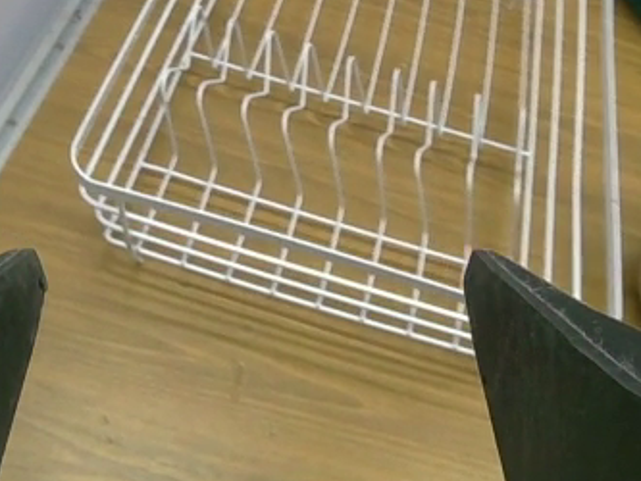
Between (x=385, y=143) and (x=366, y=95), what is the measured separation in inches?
1.90

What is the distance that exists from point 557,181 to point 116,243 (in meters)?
0.34

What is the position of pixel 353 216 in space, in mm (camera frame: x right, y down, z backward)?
(23, -18, -546)

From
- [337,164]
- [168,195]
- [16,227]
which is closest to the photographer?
[16,227]

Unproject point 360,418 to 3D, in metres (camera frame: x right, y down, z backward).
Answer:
(0.024, 0.109, -0.477)

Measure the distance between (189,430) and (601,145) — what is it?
413 mm

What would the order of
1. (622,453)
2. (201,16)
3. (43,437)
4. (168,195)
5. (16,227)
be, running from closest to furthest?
(622,453), (43,437), (16,227), (168,195), (201,16)

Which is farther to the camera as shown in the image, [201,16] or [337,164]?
[201,16]

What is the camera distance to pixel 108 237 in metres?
0.49

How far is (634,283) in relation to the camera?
570mm

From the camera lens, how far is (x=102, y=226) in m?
0.50

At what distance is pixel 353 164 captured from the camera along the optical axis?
56.9 centimetres

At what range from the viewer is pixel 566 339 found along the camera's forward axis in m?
0.10

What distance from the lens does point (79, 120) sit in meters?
0.54

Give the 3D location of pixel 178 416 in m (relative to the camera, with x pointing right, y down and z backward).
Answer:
(-0.084, 0.103, -0.452)

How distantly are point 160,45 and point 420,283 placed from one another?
0.928 ft

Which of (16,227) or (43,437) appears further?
(16,227)

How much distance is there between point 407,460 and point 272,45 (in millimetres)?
337

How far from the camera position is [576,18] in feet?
2.34

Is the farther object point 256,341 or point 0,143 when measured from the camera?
point 0,143

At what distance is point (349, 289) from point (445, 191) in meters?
0.12

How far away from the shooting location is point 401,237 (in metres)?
0.55

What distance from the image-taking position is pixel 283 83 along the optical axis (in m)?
0.59
